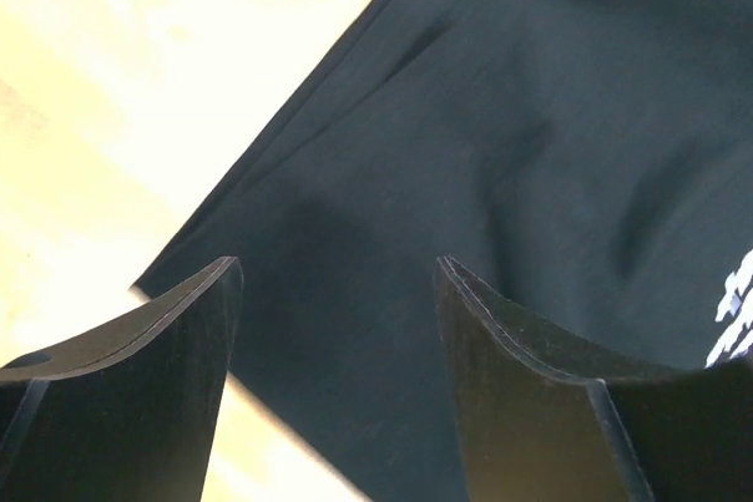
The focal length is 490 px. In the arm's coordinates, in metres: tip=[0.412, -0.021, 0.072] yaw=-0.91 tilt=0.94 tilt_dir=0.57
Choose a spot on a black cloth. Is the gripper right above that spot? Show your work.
Black cloth: pixel (530, 115)
Going straight down, the gripper lands at: (325, 261)
Offset right in the picture ≈ 0.090 m
Offset up in the picture ≈ 0.064 m
Picture right, in the arm's axes = (cos(yaw), sin(yaw)) = (cos(-0.91), sin(-0.91)) = (0.614, -0.790)
Picture up, in the arm's axes = (-sin(yaw), cos(yaw)) = (0.790, 0.614)
Move = offset right × picture right + offset up × picture up = 0.090 × (0.614, -0.790) + 0.064 × (0.790, 0.614) = (0.106, -0.032) m
Goal = tip + move = (0.412, -0.021) + (0.106, -0.032) = (0.518, -0.053) m
Length of the move = √(0.106² + (-0.032)²) = 0.111 m
Lined up (within 0.02 m)? 0.111 ≥ 0.02, so no
